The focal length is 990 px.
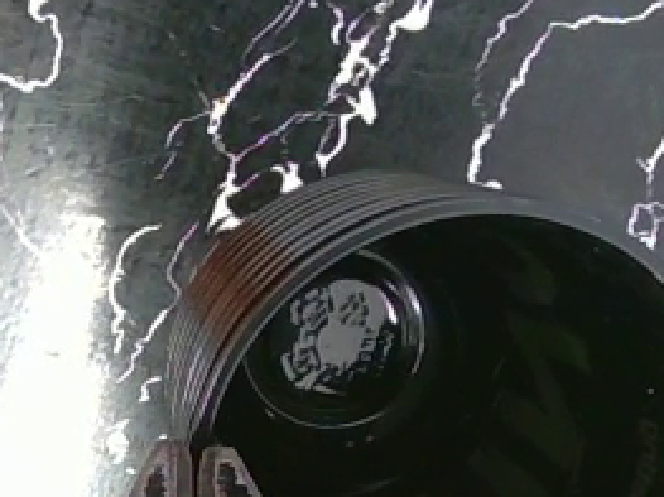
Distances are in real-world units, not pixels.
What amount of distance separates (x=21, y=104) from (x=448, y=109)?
0.123 metres

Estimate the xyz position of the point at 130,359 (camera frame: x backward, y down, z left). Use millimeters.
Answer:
(-292, 33, 61)

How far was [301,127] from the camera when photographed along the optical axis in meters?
0.291

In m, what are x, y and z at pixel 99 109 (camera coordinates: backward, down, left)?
(-0.281, -0.039, 0.066)

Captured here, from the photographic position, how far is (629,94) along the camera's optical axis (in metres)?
0.306

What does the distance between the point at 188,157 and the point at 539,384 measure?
0.407 ft

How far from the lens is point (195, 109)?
0.285m

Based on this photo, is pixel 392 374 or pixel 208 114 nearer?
pixel 392 374

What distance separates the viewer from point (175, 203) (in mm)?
288

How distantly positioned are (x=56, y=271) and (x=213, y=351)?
14.9cm

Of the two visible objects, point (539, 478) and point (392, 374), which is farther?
point (392, 374)

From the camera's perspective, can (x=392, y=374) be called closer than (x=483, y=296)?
No

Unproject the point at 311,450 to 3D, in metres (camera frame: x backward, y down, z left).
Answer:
(-0.242, 0.050, 0.005)

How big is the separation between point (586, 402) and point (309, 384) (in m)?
0.078

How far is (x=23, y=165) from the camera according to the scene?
10.99 inches

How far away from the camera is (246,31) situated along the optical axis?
0.284 m

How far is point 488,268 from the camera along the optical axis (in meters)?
0.224

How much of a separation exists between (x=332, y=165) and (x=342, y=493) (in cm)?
10.5

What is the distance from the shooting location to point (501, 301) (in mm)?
225

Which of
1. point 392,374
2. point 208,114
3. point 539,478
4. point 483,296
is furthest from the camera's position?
point 208,114

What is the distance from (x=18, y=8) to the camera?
0.273 metres

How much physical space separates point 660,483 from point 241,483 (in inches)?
3.60

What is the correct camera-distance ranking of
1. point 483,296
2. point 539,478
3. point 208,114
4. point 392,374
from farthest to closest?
point 208,114 → point 392,374 → point 483,296 → point 539,478
